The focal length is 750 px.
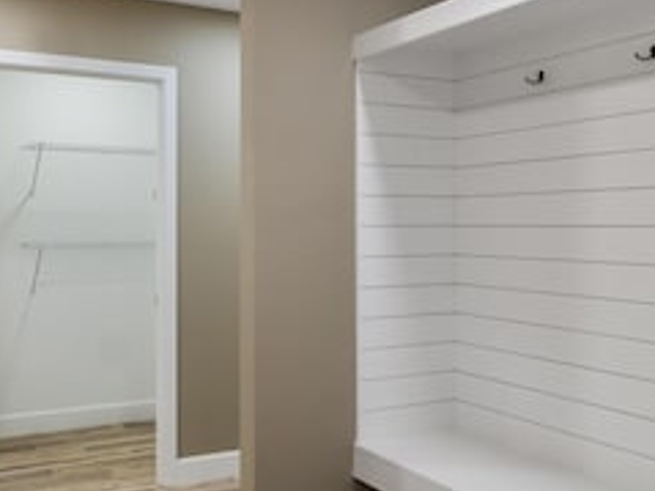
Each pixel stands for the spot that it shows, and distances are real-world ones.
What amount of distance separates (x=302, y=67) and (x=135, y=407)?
128 inches

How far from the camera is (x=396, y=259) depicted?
2.98 metres

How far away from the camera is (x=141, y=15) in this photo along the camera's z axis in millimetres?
3712

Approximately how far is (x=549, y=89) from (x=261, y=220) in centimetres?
111

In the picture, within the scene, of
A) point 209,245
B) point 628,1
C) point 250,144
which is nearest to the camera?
point 628,1

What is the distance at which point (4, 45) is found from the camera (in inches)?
133

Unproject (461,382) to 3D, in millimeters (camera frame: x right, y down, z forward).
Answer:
(527, 546, 3086)

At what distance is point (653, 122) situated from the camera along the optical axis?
2.33m

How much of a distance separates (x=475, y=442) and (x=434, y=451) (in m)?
0.19

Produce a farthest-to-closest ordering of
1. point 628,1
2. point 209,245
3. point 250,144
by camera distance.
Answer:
point 209,245
point 250,144
point 628,1

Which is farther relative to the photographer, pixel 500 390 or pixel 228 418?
pixel 228 418

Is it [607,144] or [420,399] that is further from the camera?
[420,399]

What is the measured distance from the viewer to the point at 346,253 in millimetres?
2887

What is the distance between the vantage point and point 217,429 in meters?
3.94

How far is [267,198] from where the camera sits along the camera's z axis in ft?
8.89

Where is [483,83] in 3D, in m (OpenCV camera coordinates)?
(0.59, -0.63, 2.93)

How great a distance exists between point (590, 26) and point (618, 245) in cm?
72

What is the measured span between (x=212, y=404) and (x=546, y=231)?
2.04 meters

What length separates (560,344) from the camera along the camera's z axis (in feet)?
8.70

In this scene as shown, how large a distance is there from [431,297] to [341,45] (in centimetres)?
106

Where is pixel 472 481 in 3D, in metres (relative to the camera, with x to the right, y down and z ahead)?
(0.45, 0.75, 2.46)

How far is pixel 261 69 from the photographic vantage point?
2.69 metres

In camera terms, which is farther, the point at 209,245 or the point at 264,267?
the point at 209,245
